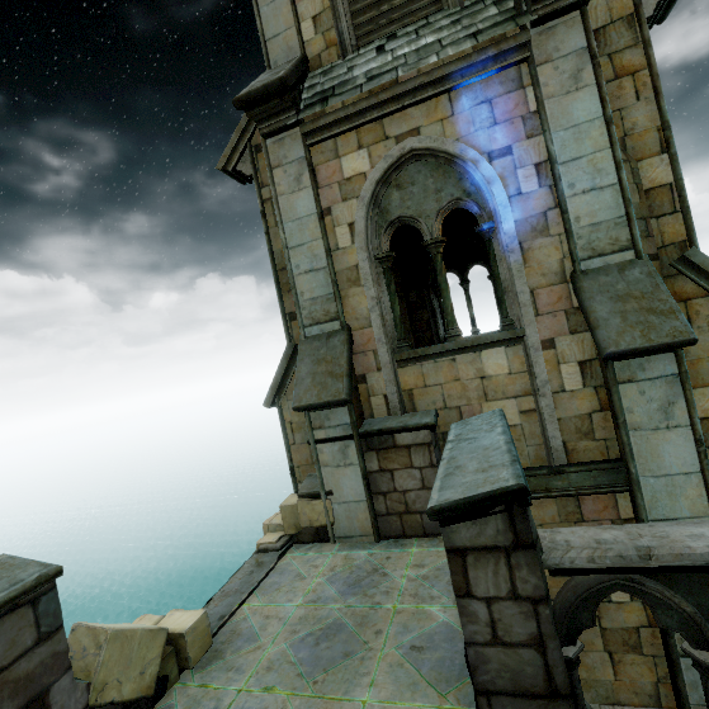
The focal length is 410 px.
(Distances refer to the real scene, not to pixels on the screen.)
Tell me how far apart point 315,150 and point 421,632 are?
6.70 metres

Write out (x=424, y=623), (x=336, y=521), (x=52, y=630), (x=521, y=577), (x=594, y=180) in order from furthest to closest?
(x=336, y=521), (x=594, y=180), (x=424, y=623), (x=52, y=630), (x=521, y=577)

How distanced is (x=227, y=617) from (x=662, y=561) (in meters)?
4.54

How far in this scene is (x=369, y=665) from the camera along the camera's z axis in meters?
3.71

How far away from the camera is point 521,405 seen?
5908 millimetres

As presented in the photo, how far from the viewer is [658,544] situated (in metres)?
2.57

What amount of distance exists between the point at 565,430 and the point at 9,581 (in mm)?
6178

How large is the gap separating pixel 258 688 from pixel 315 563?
211cm

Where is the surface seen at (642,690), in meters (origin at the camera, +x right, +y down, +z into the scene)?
(3.87, 4.53, 5.68)

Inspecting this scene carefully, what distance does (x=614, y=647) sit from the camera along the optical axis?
574cm

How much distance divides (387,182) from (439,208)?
953 mm

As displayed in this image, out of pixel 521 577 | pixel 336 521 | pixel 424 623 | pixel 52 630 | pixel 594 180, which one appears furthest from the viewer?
pixel 336 521

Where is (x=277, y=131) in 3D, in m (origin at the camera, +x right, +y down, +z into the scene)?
(-1.28, -3.68, 6.60)

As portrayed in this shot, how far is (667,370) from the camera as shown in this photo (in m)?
4.94

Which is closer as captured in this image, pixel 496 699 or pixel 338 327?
pixel 496 699

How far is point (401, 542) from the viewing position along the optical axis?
5.92 metres

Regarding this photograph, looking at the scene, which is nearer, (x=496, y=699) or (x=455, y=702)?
(x=496, y=699)

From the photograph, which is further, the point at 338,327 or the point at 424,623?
the point at 338,327

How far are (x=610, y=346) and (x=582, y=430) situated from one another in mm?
1422

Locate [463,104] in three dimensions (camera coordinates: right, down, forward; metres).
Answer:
(1.58, -3.64, 5.91)

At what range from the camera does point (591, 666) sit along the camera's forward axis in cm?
584

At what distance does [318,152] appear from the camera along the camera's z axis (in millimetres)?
6574

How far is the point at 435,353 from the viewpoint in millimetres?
6139
